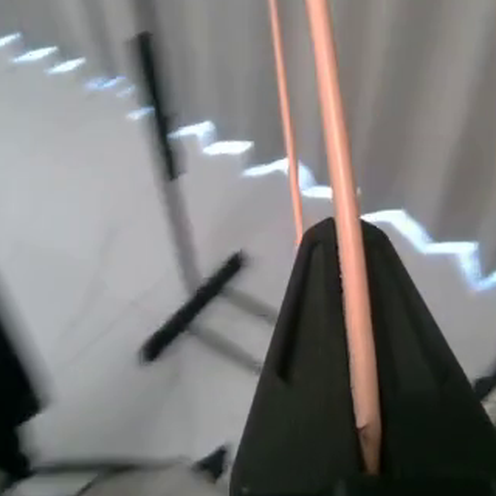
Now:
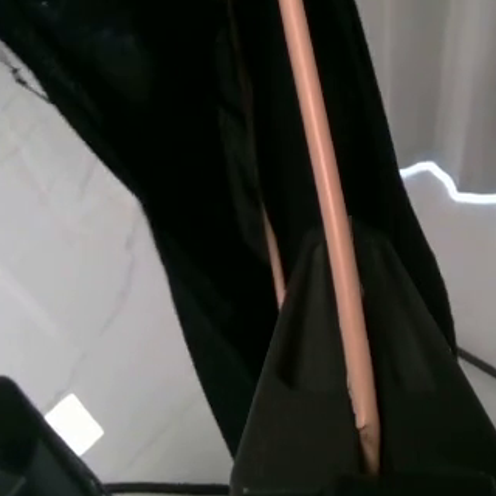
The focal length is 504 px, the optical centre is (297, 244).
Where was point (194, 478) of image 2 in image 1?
[46, 451]
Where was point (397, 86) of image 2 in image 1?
[252, 89]
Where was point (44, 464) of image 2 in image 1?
out of view
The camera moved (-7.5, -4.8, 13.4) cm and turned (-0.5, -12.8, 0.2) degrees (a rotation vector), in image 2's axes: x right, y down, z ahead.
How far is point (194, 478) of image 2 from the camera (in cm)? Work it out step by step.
Match in image 1: (46, 451)
Lens distortion: small
Without the rotation = (46, 451) rotated by (0.5, 12.8, -0.2) degrees = (176, 430)
Disparity in y = 430 − 478 = -48 px
Pixels from centre = 430 − 244 = 186 px
Depth = (focal length × move down − pixels from centre × move ahead) ÷ disparity = (504 × (-4.8) − 186 × 13.4) ÷ (-48) = (-2419.2 − 2492.4) ÷ (-48) = -4911.6 ÷ (-48) = 102.3 cm
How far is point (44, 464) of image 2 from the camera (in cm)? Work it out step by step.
Match in image 1: out of view, so can't triangulate
Estimated depth ≈ 43.8 cm
